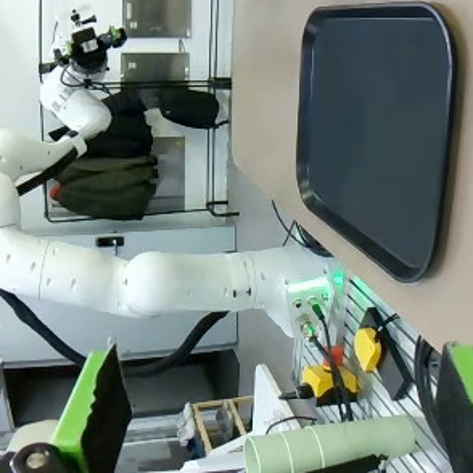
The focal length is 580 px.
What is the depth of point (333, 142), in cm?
71.7
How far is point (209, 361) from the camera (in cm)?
549.7
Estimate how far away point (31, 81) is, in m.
4.021
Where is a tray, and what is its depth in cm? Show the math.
Location: (380, 63)
Opposite edges: (369, 256), (382, 6)
Span in the image = sqrt((382 - 369)**2 + (256 - 6)**2) = 250 px
True span ~ 26.4 cm
Depth = focal length * true span / span in the image = 580 * 26.4 / 250 = 61.2 cm
